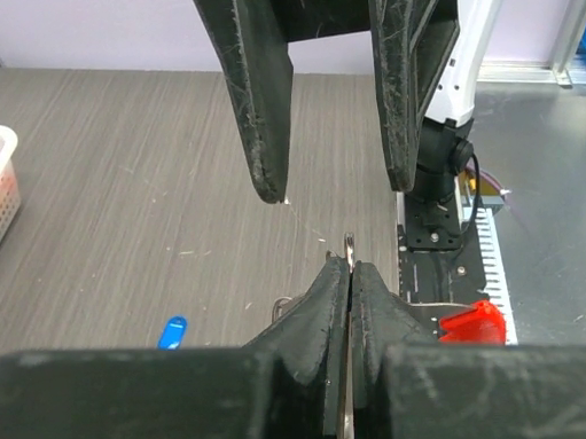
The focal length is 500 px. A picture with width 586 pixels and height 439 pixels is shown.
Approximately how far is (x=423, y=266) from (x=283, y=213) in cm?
19.8

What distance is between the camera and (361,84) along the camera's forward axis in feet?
2.738

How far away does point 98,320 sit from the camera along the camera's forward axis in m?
0.599

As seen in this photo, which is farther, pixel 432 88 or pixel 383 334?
pixel 432 88

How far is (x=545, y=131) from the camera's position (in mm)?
726

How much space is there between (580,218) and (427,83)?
56.7 cm

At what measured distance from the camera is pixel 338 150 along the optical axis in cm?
73.8

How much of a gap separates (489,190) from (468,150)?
0.439 ft

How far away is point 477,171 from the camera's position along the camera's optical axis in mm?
602

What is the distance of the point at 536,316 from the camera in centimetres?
54.2

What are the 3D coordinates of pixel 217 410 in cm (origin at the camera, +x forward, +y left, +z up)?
(3.3, 0.5, -1.2)

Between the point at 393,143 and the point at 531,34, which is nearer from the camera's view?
the point at 393,143

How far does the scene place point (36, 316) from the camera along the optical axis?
0.609 m

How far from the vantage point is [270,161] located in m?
0.143

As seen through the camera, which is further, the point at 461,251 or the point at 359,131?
the point at 359,131

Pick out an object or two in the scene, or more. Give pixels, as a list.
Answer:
- keyring [348,241]

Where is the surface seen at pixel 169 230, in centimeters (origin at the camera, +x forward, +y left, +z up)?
(67.1, 15.9, -1.4)

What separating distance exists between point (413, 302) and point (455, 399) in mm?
563
